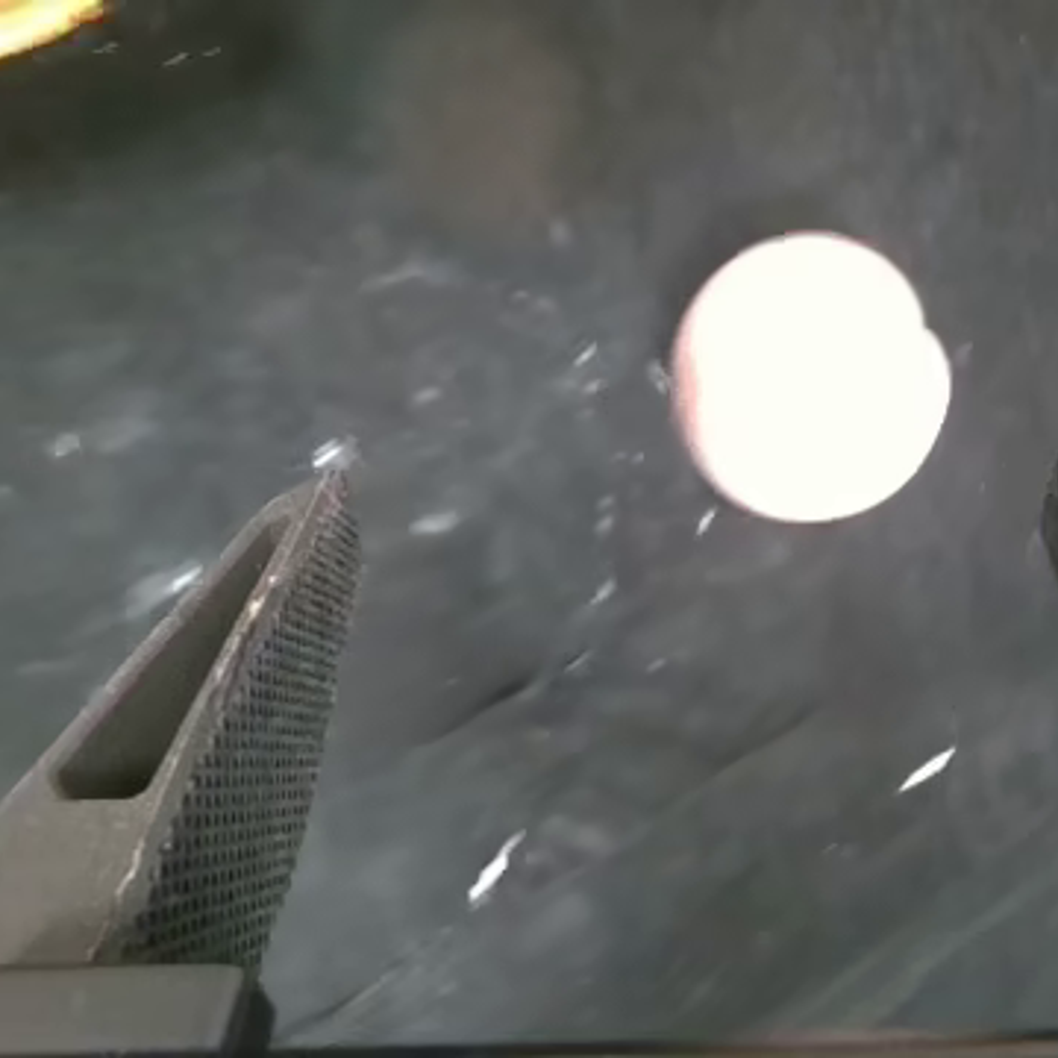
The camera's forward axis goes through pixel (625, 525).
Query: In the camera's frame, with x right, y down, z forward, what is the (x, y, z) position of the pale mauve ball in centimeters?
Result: (4.4, -3.8, 22.9)
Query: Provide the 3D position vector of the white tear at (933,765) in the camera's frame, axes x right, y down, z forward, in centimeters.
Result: (10.1, 7.9, 31.1)
